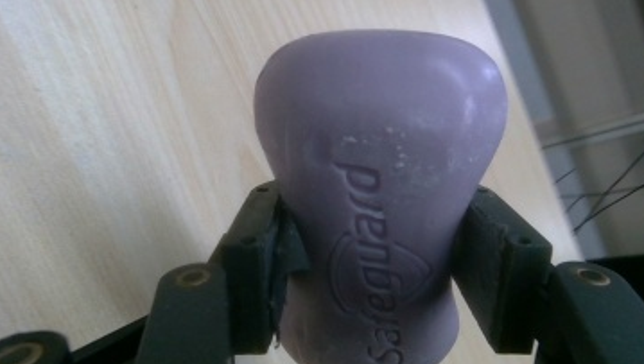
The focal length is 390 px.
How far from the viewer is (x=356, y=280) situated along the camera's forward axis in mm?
83

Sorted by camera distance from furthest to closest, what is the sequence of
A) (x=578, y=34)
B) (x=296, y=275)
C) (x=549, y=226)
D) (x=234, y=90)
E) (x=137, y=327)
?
(x=578, y=34), (x=549, y=226), (x=234, y=90), (x=296, y=275), (x=137, y=327)

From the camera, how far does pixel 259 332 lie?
0.074m

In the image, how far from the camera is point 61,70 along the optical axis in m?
0.137

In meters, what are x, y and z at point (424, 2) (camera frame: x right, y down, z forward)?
(0.084, -0.148, 0.317)

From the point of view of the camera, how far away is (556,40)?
113.9 centimetres

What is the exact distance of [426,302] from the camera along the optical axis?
0.278 ft

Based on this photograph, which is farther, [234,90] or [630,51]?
[630,51]

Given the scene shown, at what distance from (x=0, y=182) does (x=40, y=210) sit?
13mm

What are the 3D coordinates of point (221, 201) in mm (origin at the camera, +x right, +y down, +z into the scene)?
(-43, 8, 167)

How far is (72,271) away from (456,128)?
126mm

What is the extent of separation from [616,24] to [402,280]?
1.274 metres

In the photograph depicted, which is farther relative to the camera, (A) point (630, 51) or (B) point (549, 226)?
(A) point (630, 51)

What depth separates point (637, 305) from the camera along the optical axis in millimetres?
59

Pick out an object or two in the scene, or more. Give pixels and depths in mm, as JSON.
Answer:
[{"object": "purple soap bar", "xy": [379, 203], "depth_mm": 77}]

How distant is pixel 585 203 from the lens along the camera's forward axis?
1.152 m

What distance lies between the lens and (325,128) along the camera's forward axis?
73 mm
